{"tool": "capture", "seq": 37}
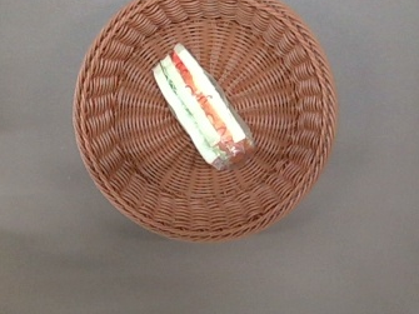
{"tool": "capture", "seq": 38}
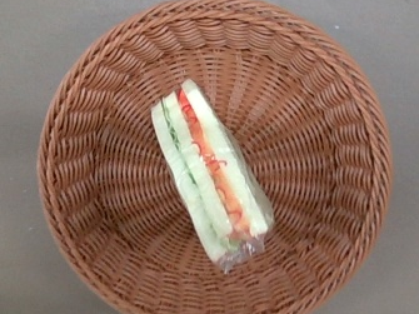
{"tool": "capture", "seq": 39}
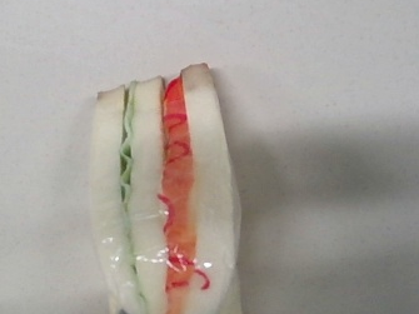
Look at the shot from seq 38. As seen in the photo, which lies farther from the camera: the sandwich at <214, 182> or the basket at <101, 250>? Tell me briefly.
Looks like the basket.
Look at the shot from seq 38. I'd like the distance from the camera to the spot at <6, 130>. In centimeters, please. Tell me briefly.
Maybe 45.3 centimeters.
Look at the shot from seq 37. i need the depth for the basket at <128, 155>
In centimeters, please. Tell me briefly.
About 59.4 centimeters.
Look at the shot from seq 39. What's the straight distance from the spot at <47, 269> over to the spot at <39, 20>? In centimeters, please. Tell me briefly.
Around 10.9 centimeters.
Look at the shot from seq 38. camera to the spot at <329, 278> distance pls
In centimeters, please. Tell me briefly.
I'd say 41.8 centimeters.
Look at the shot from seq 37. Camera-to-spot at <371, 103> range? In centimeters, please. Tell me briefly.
Depth: 59.6 centimeters.
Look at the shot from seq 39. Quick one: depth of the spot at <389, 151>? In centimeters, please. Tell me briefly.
Close to 20.3 centimeters.
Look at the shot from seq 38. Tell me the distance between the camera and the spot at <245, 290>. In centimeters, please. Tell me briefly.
Around 45.5 centimeters.
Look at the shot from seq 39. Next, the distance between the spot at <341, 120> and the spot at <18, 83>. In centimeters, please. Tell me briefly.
It comes to 13.6 centimeters.
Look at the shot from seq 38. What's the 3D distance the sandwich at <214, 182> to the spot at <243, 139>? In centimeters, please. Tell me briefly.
Roughly 8.6 centimeters in a straight line.
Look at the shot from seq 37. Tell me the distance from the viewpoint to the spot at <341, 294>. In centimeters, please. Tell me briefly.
Close to 64.9 centimeters.
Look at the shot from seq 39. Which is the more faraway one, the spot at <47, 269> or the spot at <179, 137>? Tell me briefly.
I'd go with the spot at <47, 269>.
